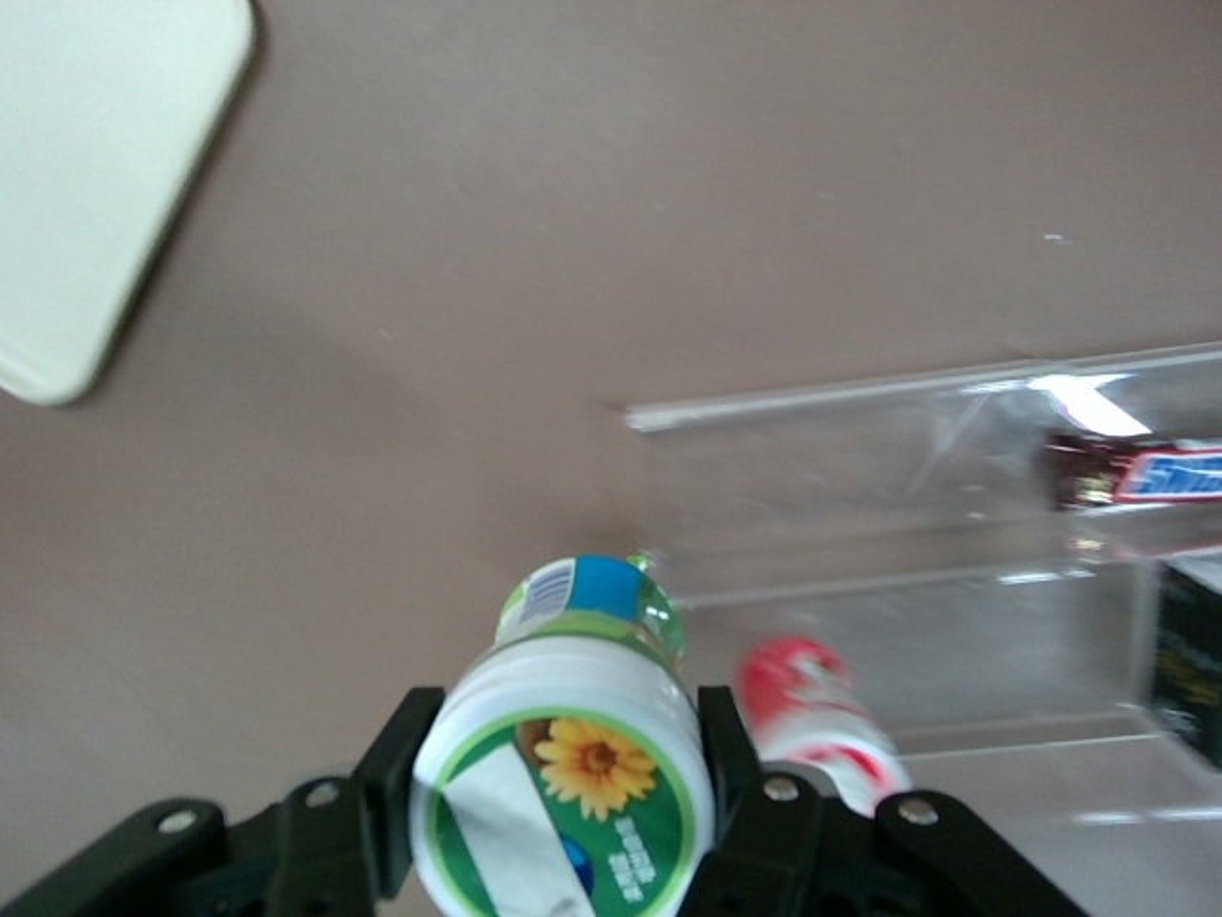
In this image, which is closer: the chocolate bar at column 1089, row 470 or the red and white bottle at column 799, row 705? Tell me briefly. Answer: The red and white bottle is in front.
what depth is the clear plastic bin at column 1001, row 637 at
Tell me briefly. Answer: I'd say 43 cm.
